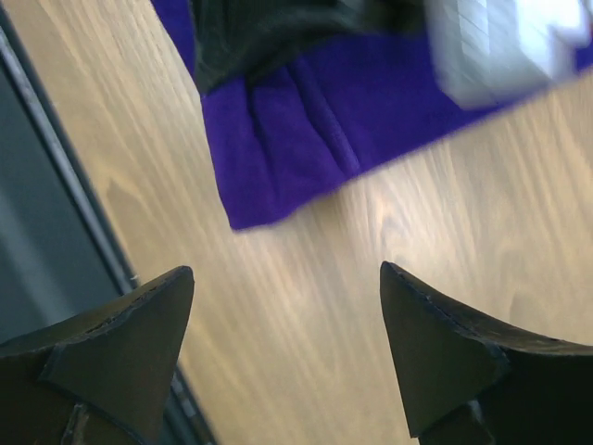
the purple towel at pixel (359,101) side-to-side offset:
4 centimeters to the right.
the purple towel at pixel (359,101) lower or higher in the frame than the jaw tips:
Higher.
